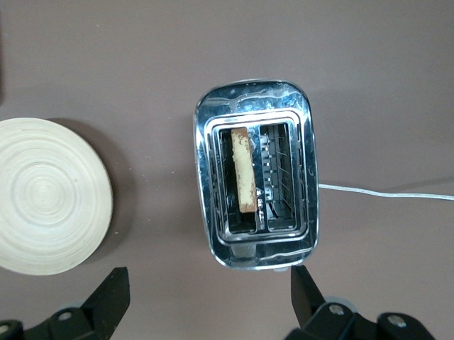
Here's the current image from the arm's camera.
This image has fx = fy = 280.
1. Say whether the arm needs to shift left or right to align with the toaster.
Right.
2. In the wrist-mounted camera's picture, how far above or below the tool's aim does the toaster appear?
0.028 m up.
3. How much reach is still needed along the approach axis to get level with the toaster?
0.197 m.
